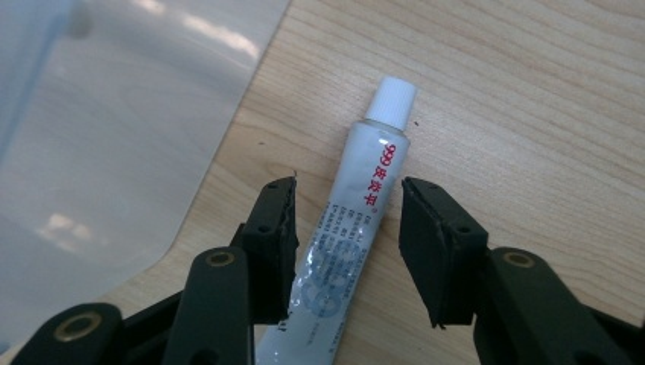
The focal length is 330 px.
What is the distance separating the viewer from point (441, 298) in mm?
73

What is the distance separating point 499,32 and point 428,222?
0.303ft

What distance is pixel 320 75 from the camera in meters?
0.130

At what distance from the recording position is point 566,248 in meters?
0.129

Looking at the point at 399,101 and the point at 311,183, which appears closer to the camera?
the point at 399,101

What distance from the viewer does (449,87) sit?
5.04 inches

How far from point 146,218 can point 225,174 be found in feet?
0.125

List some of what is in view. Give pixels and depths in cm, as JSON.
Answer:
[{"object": "white tube", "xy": [358, 206], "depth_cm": 9.6}]

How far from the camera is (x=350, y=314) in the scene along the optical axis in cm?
13.4

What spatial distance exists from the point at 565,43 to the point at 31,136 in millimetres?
217

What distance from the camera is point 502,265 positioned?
6.4cm

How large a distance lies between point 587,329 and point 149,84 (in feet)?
0.496

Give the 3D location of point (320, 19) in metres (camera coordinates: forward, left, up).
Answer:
(0.129, 0.001, 0.064)

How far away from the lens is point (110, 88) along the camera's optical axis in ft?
0.440

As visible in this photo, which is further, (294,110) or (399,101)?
(294,110)

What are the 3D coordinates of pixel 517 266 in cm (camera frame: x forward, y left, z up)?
(6.4, -3.8, -1.7)

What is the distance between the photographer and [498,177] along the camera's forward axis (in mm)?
129
